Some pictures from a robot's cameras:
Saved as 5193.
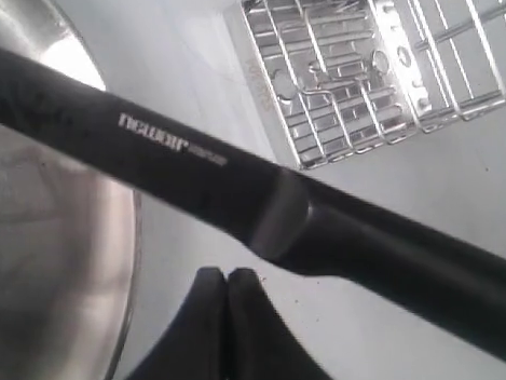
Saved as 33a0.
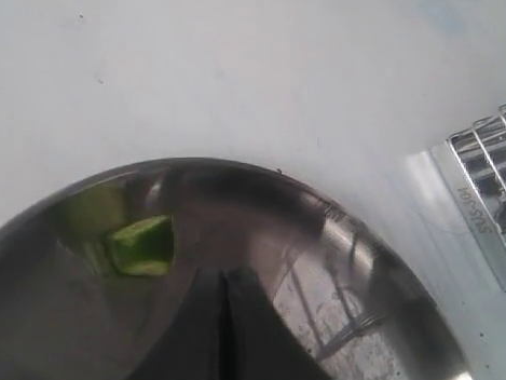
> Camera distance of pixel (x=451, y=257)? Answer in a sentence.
I'd say 33.6 cm.
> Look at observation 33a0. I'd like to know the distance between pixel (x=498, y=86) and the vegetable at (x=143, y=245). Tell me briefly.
Just about 36.3 cm.
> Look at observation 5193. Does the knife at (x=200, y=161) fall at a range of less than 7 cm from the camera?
no
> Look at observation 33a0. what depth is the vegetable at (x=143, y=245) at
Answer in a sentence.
Its depth is about 22.5 cm.
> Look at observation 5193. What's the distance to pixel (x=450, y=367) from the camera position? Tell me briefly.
36.2 cm or so.
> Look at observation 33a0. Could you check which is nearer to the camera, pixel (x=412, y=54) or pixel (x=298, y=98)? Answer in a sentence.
It's pixel (x=298, y=98).
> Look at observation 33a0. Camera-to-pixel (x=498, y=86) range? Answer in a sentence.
It's 46.1 cm away.
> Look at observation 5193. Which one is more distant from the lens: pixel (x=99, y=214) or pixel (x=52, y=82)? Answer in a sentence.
Pixel (x=99, y=214) is the farther one.
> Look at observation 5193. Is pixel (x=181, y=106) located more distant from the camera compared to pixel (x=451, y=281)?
yes
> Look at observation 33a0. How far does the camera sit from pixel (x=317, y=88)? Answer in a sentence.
It's about 33.4 cm away.
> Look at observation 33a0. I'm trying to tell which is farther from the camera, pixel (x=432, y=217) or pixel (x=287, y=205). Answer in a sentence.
Pixel (x=432, y=217), it's more distant.
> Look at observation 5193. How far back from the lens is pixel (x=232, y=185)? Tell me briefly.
About 12.5 cm.
